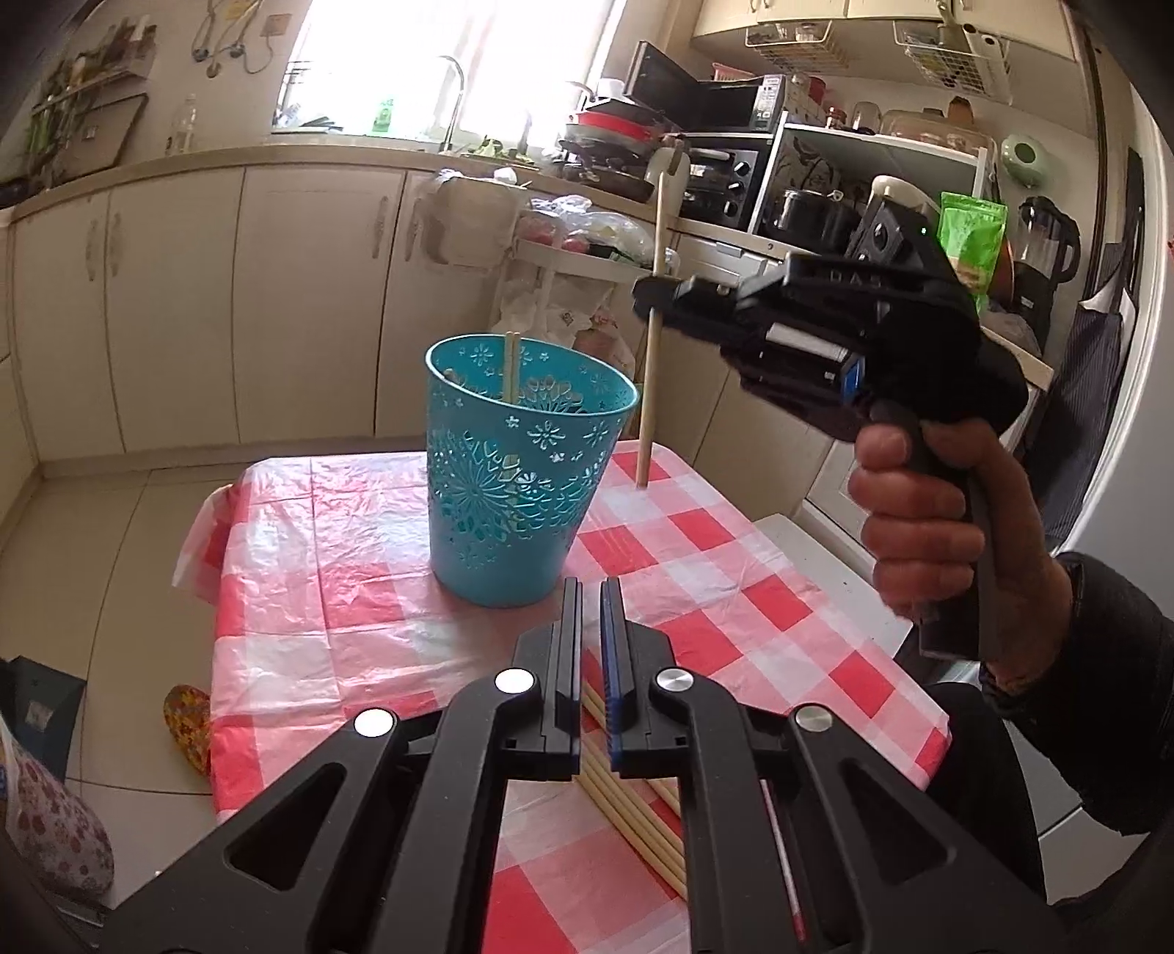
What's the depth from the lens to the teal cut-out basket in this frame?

roughly 24 cm

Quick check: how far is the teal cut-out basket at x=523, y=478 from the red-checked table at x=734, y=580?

roughly 25 cm

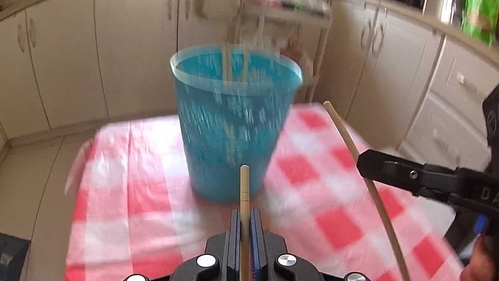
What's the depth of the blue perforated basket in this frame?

roughly 20 cm

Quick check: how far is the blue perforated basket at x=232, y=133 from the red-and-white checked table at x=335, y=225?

roughly 18 cm

